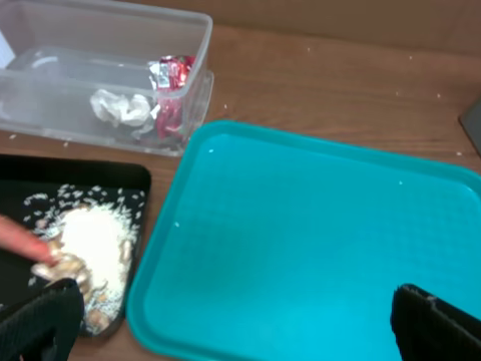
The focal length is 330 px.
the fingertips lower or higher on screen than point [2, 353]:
higher
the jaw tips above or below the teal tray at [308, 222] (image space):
below
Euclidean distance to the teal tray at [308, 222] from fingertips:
12 inches
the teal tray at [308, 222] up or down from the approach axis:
down
